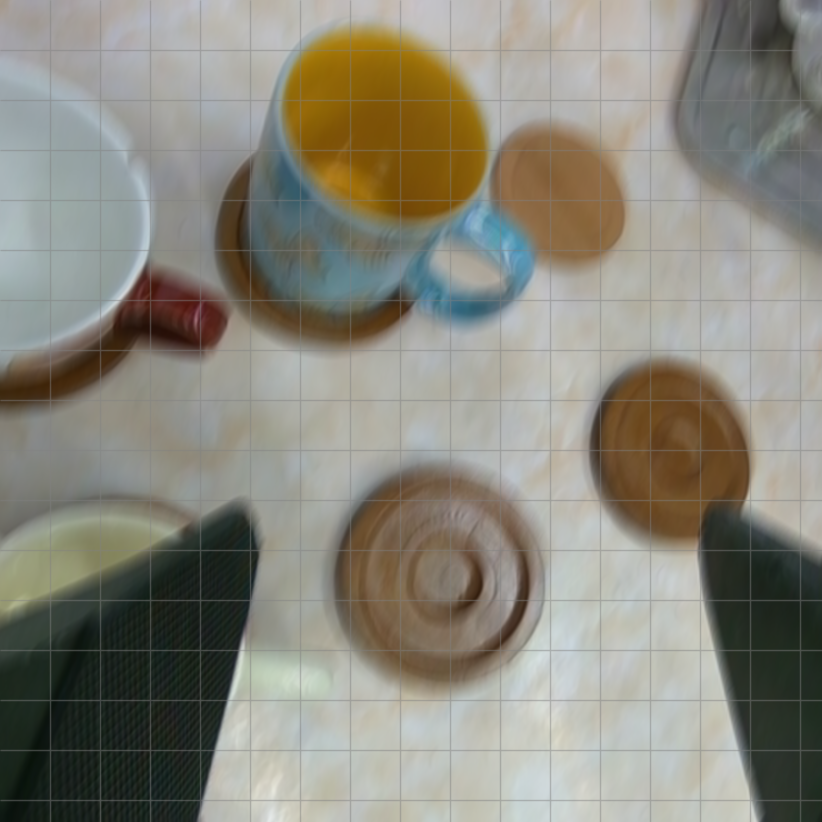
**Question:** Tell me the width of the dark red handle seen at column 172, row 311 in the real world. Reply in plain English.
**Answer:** For the dark red handle seen at column 172, row 311, the width is 36 millimeters.

